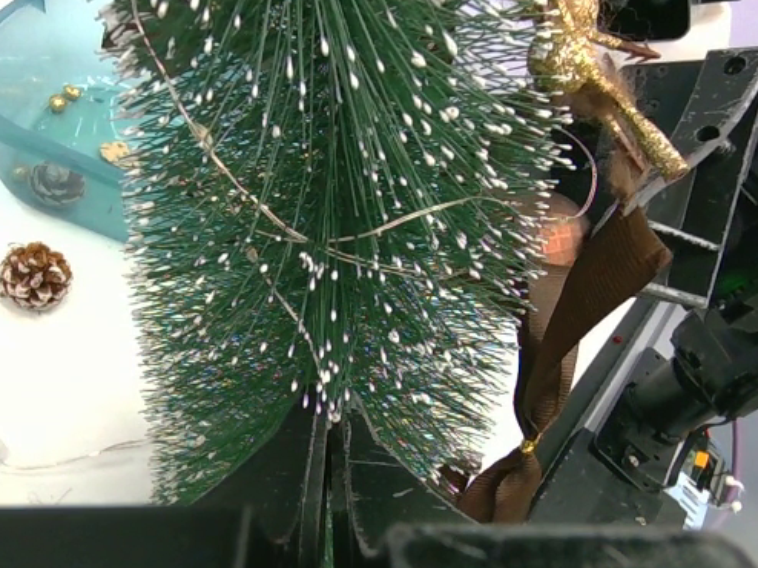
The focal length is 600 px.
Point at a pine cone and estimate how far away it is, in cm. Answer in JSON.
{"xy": [34, 272], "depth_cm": 37.9}
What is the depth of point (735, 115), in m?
0.220
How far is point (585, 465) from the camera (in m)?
0.513
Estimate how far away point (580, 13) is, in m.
0.117
